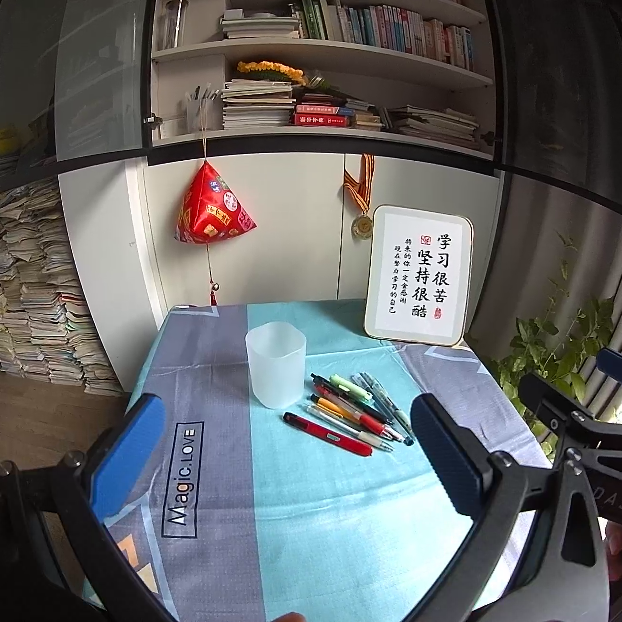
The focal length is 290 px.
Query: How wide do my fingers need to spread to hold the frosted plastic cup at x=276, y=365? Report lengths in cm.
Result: That'd be about 7.2 cm.
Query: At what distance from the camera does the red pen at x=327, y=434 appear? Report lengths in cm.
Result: The depth is 34.1 cm.
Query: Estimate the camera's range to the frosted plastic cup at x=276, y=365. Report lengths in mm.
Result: Close to 343 mm.
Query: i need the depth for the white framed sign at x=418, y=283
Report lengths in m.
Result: Approximately 0.491 m.
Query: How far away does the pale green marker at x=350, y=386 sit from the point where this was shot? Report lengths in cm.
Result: The camera is 39.2 cm from the pale green marker at x=350, y=386.
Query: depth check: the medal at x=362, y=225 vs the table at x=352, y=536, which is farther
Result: I think the medal.
